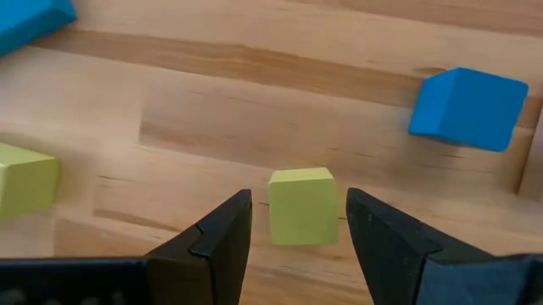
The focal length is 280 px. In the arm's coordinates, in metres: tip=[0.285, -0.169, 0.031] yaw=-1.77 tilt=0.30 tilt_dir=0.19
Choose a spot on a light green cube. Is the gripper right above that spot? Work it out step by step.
Light green cube: pixel (302, 215)
Spot straight below the gripper: (304, 193)
Error right in the picture ≈ -0.001 m
Error up in the picture ≈ -0.010 m
Picture right, in the arm's axes = (cos(yaw), sin(yaw)) = (cos(-1.77), sin(-1.77)) = (-0.198, -0.980)
Picture up, in the arm's axes = (-sin(yaw), cos(yaw)) = (0.980, -0.198)
Move = error right × picture right + error up × picture up = -0.001 × (-0.198, -0.980) + (-0.010) × (0.980, -0.198) = (-0.010, 0.003) m
New position = tip + move = (0.285, -0.169) + (-0.010, 0.003) = (0.275, -0.166) m
Distance to move = √((-0.010)² + 0.003²) = 0.010 m
Lined up (within 0.02 m)? 0.010 < 0.02, so yes
